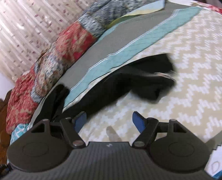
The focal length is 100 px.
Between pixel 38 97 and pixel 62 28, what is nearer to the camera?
pixel 38 97

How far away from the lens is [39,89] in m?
0.65

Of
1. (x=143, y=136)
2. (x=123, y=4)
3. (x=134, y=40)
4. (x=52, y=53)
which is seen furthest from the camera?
(x=52, y=53)

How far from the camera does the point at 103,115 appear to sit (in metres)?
0.23

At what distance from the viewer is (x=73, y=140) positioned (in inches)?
2.30

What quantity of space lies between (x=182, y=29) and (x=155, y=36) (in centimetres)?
8.6

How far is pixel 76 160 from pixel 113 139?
15.5 cm

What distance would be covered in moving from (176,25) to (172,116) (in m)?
0.26

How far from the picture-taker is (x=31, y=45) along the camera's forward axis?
3.029 feet

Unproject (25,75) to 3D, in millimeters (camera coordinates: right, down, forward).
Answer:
(-1020, -173, 949)

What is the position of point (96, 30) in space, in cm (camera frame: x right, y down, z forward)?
(-7.1, -33.6, 51.5)

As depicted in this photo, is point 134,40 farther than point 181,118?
Yes

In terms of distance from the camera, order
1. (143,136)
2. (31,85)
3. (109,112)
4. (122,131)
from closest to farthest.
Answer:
(143,136) < (122,131) < (109,112) < (31,85)

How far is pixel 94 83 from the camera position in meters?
0.33

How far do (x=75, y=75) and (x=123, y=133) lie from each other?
401mm

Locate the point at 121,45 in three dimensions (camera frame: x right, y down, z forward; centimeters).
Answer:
(4.5, -16.3, 34.9)

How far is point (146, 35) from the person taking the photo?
283 millimetres

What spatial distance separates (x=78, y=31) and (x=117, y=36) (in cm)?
26.2

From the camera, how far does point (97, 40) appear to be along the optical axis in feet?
1.81

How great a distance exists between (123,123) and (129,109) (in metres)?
0.03

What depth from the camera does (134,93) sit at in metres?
0.20

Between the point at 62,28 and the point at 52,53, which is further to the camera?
the point at 62,28

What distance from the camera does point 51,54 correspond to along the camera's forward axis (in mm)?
610
